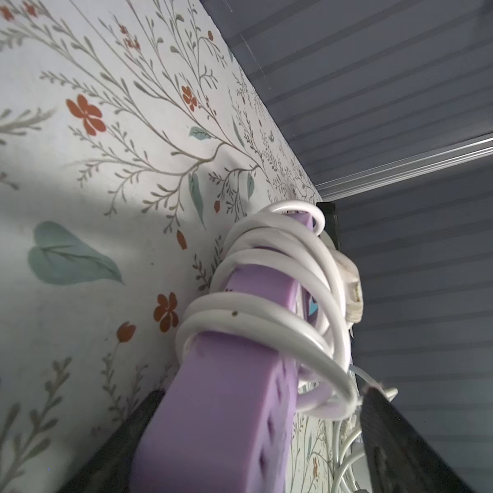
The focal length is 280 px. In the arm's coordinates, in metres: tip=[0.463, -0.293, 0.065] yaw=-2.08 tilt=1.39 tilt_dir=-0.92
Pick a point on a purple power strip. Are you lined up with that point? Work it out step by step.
Purple power strip: pixel (215, 442)
Going straight down, the gripper lands at: (263, 402)
Gap right in the image ≈ -0.024 m
Gap up in the image ≈ -0.012 m
Image right, in the arm's axes = (cos(yaw), sin(yaw)) = (cos(-2.08), sin(-2.08)) = (-0.487, -0.873)
Image up, in the arm's axes = (-sin(yaw), cos(yaw)) = (0.873, -0.487)
Move = gap right × image right + gap up × image up = -0.024 × (-0.487, -0.873) + (-0.012) × (0.873, -0.487) = (0.001, 0.027) m
Target = tip + move = (0.463, -0.293) + (0.001, 0.027) = (0.464, -0.266) m
Distance to move = √(0.001² + 0.027²) = 0.027 m
Lined up (within 0.02 m)? 0.027 ≥ 0.02, so no
